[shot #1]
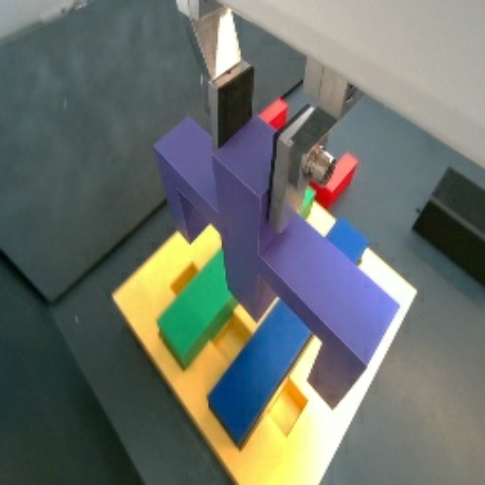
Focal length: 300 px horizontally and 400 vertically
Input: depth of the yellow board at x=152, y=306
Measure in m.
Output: The depth is 0.302m.
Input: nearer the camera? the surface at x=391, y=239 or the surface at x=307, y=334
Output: Closer: the surface at x=307, y=334
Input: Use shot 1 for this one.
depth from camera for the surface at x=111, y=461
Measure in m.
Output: Looks like 0.264m.
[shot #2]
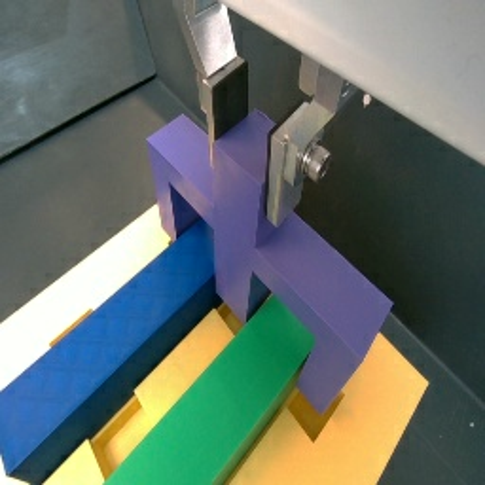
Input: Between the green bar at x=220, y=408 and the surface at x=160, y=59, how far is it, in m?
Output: I get 0.417m.
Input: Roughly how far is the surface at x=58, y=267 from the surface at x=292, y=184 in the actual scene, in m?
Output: Looks like 0.279m.
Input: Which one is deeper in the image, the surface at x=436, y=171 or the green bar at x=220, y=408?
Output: That would be the surface at x=436, y=171.
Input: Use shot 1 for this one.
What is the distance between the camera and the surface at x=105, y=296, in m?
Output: I'd say 0.365m.
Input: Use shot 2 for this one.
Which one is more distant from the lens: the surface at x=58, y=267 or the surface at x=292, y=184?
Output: The surface at x=58, y=267.
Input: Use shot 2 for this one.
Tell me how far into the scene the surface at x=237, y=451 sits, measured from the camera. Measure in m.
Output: The camera is 0.151m from the surface at x=237, y=451.
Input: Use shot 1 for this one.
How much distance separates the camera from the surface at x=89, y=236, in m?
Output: Roughly 0.370m from the viewpoint.
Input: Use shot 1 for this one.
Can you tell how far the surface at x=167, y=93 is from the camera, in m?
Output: Around 0.416m.
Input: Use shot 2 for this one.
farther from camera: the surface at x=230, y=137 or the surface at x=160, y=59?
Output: The farther one is the surface at x=160, y=59.
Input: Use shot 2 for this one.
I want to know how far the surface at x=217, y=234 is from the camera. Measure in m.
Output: That's 0.176m.
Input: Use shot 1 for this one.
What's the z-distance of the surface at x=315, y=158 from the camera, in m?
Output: Maybe 0.116m.
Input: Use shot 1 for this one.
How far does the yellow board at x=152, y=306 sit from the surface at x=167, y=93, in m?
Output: I'd say 0.236m.
